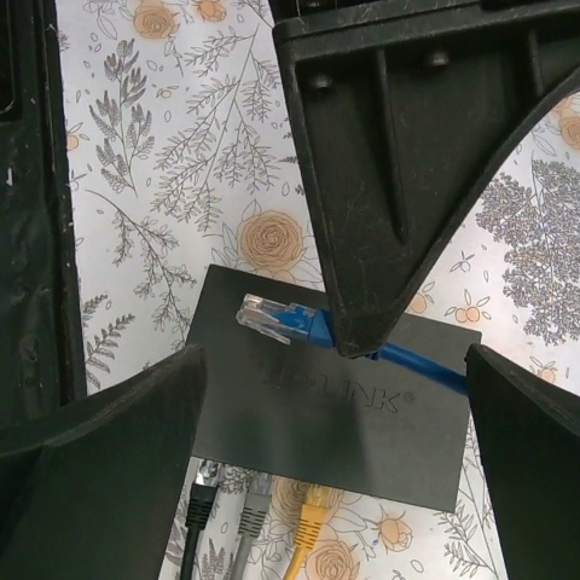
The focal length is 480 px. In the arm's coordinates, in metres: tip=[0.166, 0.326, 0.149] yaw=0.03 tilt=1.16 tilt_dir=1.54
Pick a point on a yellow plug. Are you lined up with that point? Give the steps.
Yellow plug: at (313, 514)
Going straight down, the gripper lands at: (335, 356)
Offset right in the image ≈ 0.004 m
Offset up in the image ≈ -0.063 m
Image right, in the arm's axes = (cos(yaw), sin(yaw)) = (cos(0.03), sin(0.03)) = (1.000, 0.030)
Image up, in the arm's axes = (-sin(yaw), cos(yaw)) = (-0.030, 1.000)
Move = offset right * image right + offset up * image up = 0.004 * (1.000, 0.030) + (-0.063) * (-0.030, 1.000) = (0.006, -0.063) m
Goal = tip + move = (0.166, 0.326) + (0.006, -0.063) = (0.172, 0.263) m
Distance to move = sqrt(0.006^2 + (-0.063)^2) = 0.063 m
Lined up (within 0.02 m)? 0.063 >= 0.02, so no
